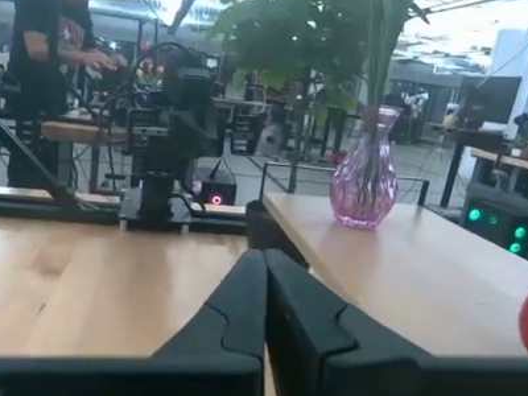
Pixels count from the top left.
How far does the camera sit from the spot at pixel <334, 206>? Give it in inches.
16.5in or so.
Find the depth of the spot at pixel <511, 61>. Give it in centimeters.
386.4cm, roughly.
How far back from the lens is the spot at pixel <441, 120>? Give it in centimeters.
Roughly 422.3cm from the viewpoint.
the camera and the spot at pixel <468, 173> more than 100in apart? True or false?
true
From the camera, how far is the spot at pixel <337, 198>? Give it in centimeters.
The camera is 41.5cm from the spot at pixel <337, 198>.
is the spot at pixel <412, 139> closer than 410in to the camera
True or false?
true
